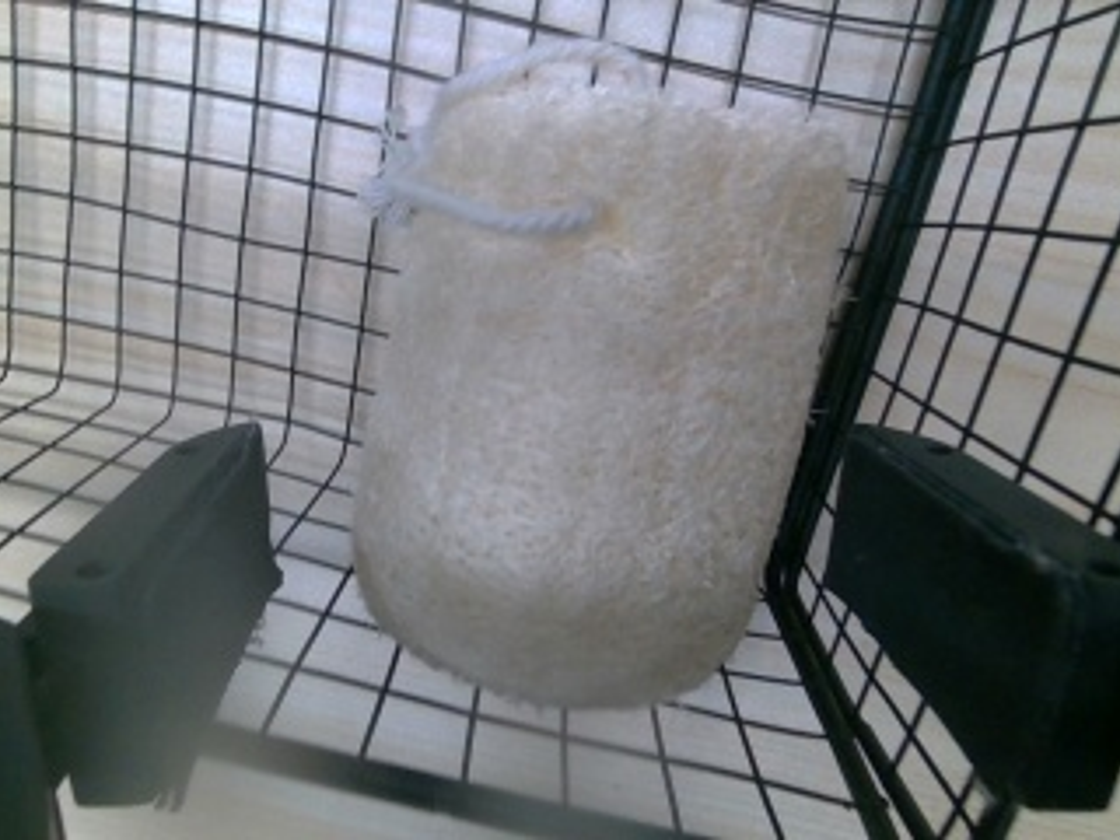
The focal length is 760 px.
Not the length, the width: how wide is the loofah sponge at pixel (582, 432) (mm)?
about 56 mm

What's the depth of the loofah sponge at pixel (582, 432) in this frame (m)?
about 0.091 m

